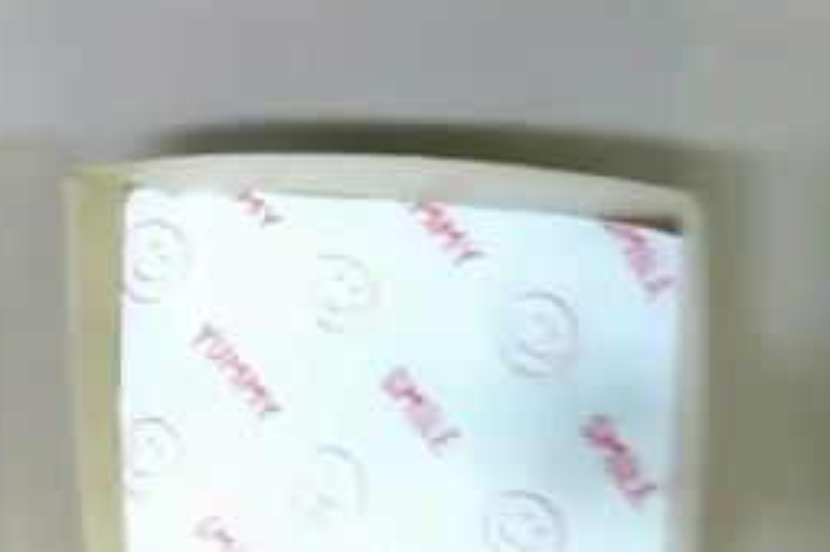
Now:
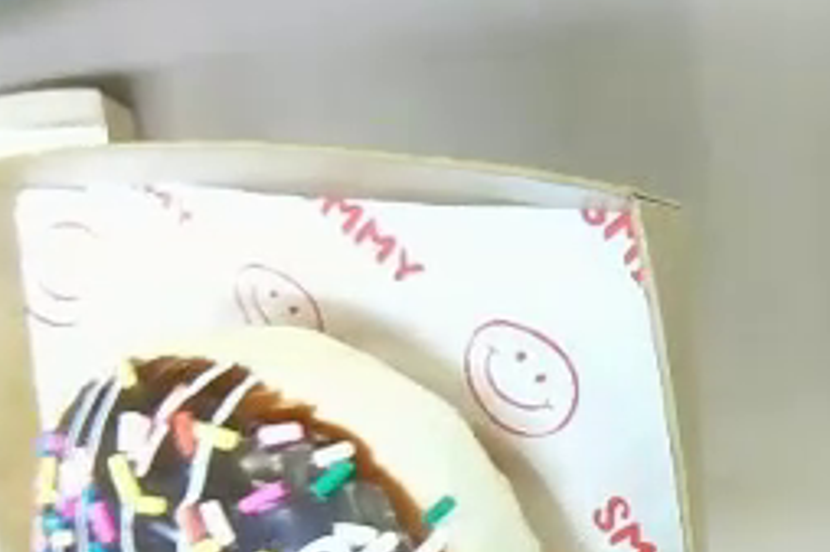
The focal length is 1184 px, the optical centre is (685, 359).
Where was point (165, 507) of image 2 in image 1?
out of view
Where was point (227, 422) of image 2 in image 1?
out of view
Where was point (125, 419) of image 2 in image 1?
out of view
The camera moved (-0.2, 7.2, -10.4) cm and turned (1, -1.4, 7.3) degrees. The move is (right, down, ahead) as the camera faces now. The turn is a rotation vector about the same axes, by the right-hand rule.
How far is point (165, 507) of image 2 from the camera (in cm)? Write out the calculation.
Match in image 1: out of view, so can't triangulate
Estimated depth ≈ 15.0 cm
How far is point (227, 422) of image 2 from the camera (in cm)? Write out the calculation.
Match in image 1: out of view, so can't triangulate
Estimated depth ≈ 14.7 cm
